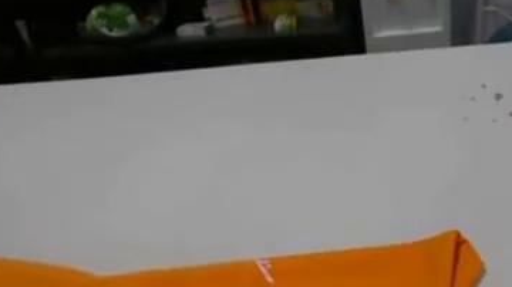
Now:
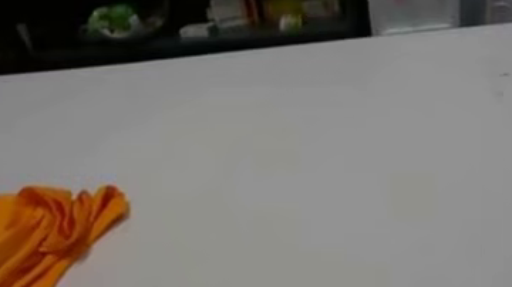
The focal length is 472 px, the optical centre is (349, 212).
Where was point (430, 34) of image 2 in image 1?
[409, 55]
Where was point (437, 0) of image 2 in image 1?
[429, 4]
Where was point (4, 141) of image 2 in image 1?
[8, 153]
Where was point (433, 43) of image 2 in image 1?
[410, 64]
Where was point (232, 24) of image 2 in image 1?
[228, 24]
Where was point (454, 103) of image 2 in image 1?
[424, 126]
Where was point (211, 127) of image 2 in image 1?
[200, 145]
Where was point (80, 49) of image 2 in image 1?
[78, 46]
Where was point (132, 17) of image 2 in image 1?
[130, 16]
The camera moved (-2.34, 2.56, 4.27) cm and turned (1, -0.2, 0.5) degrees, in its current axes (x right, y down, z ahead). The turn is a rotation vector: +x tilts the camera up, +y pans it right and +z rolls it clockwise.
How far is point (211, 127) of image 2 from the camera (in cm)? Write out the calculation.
Same point in image 1: (200, 145)
Lens distortion: small
Corrected for the turn = (200, 145) rotated by (-1, 0.2, -0.5) degrees = (202, 155)
Parallax in y = 155 - 127 = 28 px
Pixels from centre = 155 - 212 = -57 px
Depth = (focal length · move down - pixels from centre · move ahead) / parallax = (472 · 2.56 - (-57) · 4.27) / 28 = (1208.32 - (-243.39)) / 28 = 1451.71 / 28 = 51.8 cm
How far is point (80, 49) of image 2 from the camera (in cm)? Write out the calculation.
Same point in image 1: (78, 46)
Lens distortion: small
Corrected for the turn = (78, 46) rotated by (-1, 0.2, -0.5) degrees = (80, 58)
Parallax in y = 58 - 49 = 9 px, too small to triangulate
Depth ≈ 190.0 cm
